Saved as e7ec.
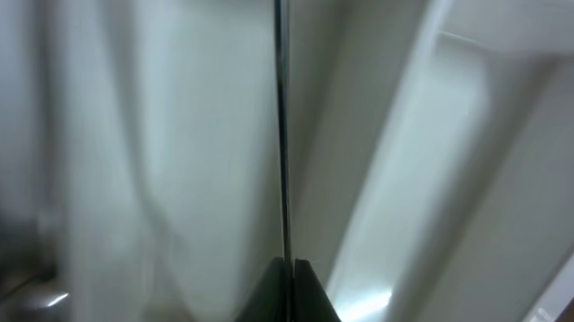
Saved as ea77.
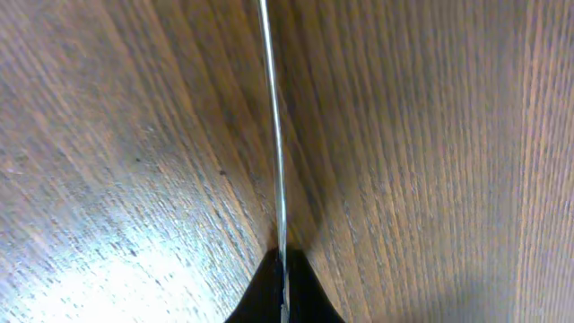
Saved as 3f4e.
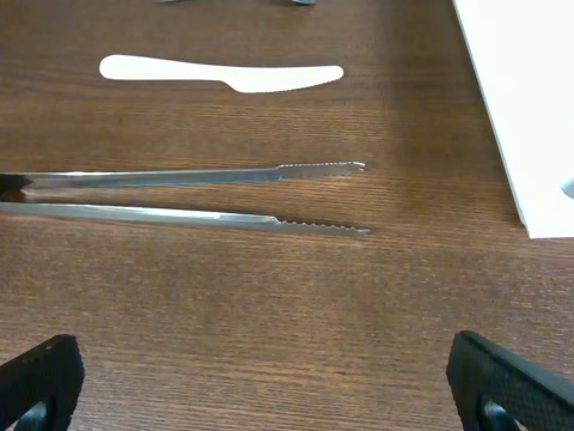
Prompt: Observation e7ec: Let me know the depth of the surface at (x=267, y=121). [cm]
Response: 14.5

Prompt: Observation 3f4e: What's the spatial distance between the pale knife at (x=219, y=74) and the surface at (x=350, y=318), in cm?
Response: 18.7

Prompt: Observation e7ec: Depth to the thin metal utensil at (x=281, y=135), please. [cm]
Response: 14.8

